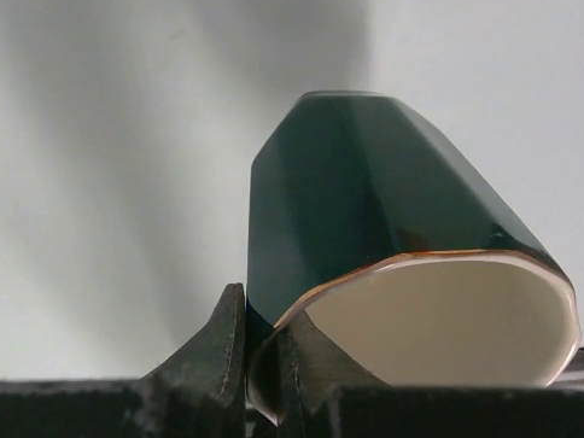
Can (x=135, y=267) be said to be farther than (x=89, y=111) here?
Yes

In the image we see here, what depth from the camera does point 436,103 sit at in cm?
26.1

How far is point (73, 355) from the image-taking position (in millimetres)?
376

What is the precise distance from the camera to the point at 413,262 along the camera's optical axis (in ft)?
0.336

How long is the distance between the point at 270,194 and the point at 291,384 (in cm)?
7.9

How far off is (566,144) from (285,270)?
0.771 ft

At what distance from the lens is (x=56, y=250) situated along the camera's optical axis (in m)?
0.313

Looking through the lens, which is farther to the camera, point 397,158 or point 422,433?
point 397,158

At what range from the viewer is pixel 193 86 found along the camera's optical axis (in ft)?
0.828

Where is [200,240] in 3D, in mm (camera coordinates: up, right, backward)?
(-15, -61, -311)

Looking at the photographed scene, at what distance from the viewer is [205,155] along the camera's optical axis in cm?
27.5

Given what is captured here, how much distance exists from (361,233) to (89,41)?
0.198 metres

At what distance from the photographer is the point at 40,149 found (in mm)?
270

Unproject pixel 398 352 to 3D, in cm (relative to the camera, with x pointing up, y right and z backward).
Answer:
(-4.5, 3.6, -15.8)

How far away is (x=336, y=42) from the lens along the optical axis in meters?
0.242

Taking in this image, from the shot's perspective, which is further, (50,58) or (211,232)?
(211,232)

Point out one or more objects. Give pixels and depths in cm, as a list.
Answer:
- faceted green mug (381, 199): 11.9 cm

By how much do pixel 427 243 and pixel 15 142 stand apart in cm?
25.6
